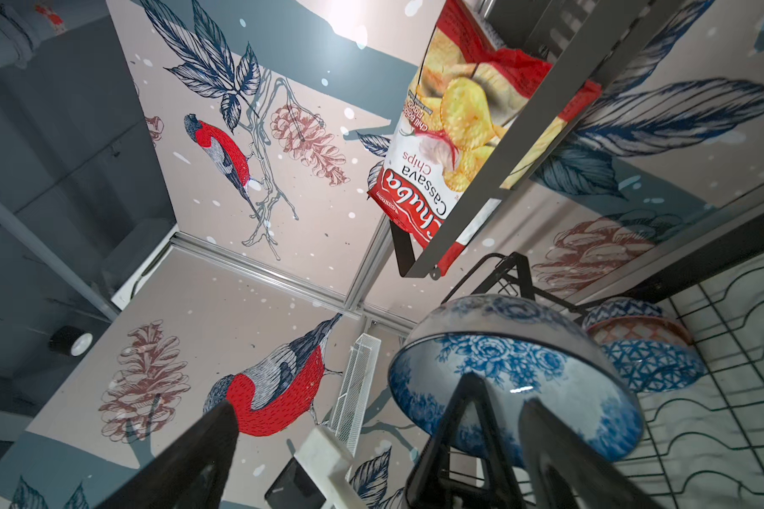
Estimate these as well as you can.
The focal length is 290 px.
<question>What's the depth to the blue geometric bowl at pixel 651,366, in meters? Number only.</question>
<answer>0.345</answer>
<question>What's the depth to the blue-white floral bowl at pixel 501,352, in meters? Number only.</question>
<answer>0.193</answer>
<question>If you want to line up with the blue geometric bowl at pixel 651,366, is it a left or a right move?</question>
<answer>right</answer>
<question>The blue-white floral bowl at pixel 501,352 left of the gripper?</question>
<answer>No.</answer>
